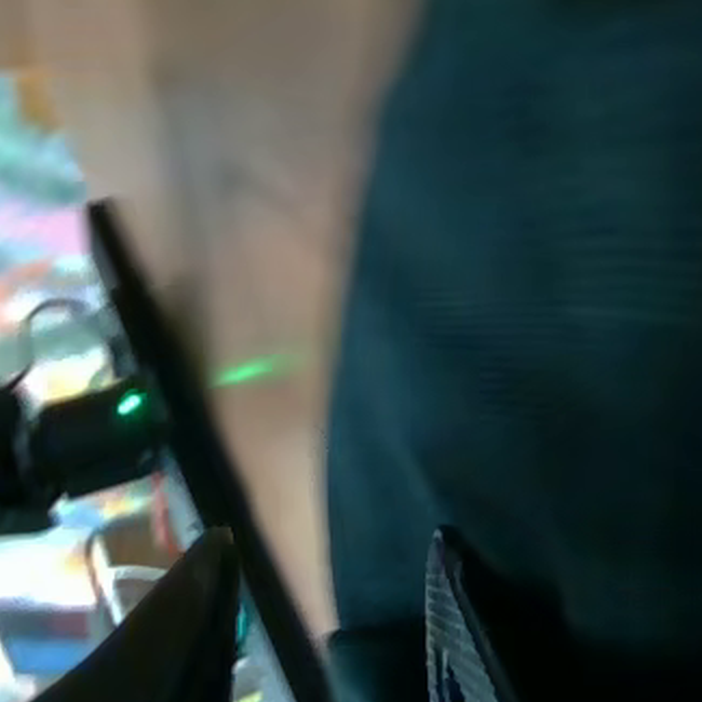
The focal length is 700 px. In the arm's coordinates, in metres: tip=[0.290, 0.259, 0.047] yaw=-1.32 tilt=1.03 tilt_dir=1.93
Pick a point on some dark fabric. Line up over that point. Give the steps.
Dark fabric: pixel (683, 368)
Where the gripper would land: (639, 433)
Offset right in the image: about 0.011 m
Offset up in the image: about 0.024 m
Image right, in the arm's axes = (cos(yaw), sin(yaw)) = (cos(-1.32), sin(-1.32)) = (0.248, -0.969)
Image up, in the arm's axes = (-sin(yaw), cos(yaw)) = (0.969, 0.248)
Move = offset right * image right + offset up * image up = 0.011 * (0.248, -0.969) + 0.024 * (0.969, 0.248) = (0.026, -0.005) m
Goal = tip + move = (0.290, 0.259) + (0.026, -0.005) = (0.316, 0.254) m
Distance to move = sqrt(0.026^2 + (-0.005)^2) = 0.026 m
Lined up already (within 0.02 m)? 0.026 >= 0.02, so no
